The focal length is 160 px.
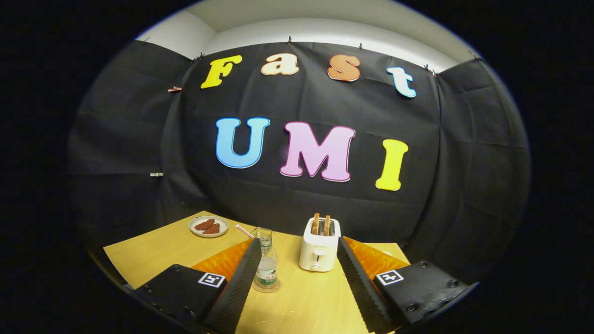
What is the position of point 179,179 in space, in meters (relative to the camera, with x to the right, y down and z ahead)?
(-0.827, 0.091, 0.913)

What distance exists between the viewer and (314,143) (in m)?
0.747

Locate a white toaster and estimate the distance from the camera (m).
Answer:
(319, 249), 0.409 m

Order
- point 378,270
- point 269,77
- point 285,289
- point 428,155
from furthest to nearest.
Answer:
point 269,77
point 428,155
point 285,289
point 378,270

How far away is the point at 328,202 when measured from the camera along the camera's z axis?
0.752 meters

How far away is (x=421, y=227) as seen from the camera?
2.224 feet

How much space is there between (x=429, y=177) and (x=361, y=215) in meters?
0.470

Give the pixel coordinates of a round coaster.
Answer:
[267,287]

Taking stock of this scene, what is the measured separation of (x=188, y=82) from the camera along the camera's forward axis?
0.874m

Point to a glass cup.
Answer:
(263, 234)

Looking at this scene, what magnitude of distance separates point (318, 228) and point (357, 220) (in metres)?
0.336

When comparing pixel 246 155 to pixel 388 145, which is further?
pixel 246 155

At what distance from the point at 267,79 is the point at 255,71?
0.129m

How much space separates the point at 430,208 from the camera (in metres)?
0.654

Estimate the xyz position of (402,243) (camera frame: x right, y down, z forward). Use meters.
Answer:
(0.643, 0.519, 0.711)

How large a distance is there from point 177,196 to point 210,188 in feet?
1.204

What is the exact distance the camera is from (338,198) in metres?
0.745

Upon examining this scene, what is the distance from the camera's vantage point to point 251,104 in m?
0.794

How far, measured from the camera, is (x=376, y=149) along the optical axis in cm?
71.0

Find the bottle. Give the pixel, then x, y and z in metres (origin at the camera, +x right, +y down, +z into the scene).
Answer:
(267,266), at (-0.072, 0.266, 0.304)

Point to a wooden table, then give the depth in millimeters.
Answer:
(177,251), 409 millimeters

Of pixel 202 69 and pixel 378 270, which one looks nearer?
pixel 378 270
